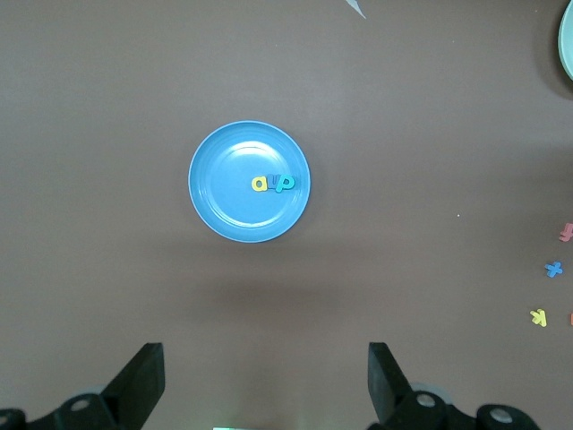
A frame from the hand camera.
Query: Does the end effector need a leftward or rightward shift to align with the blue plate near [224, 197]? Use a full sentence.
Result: With respect to the fingers, the blue plate near [224, 197] is located on the left.
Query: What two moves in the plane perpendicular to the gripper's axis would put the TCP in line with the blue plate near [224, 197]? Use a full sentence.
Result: In the end effector's frame, pointing the fingers straight at the blue plate near [224, 197] calls for a shift of 9.9 centimeters left and 6.1 centimeters up.
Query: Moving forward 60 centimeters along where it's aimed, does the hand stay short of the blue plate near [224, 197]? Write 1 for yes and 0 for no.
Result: 0
